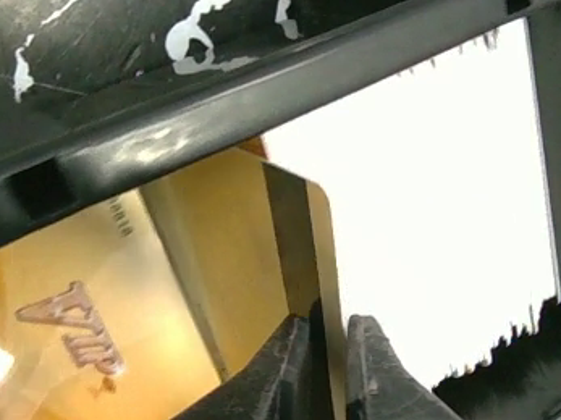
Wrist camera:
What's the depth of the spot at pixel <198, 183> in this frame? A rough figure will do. The camera is 16 cm from the spot at pixel <198, 183>.
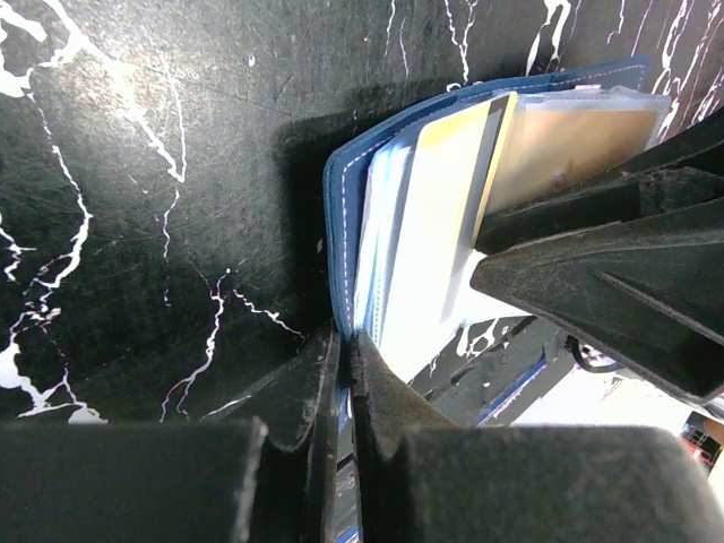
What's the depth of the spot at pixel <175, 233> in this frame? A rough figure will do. The camera is 10 cm from the spot at pixel <175, 233>.
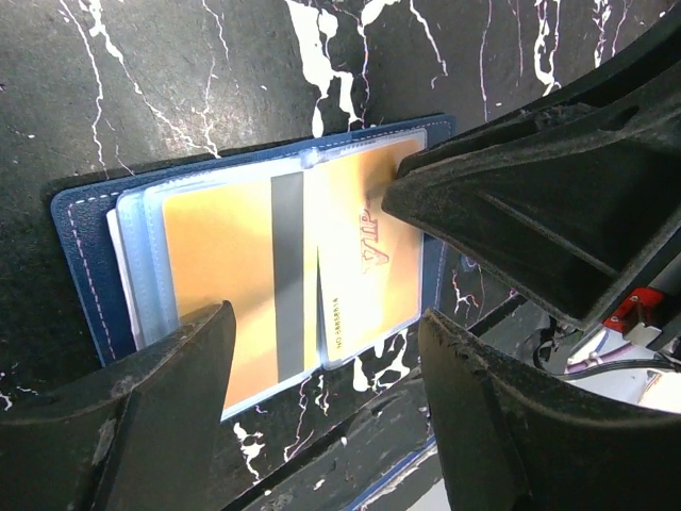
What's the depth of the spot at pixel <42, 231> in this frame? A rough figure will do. The camera is 12 cm from the spot at pixel <42, 231>.
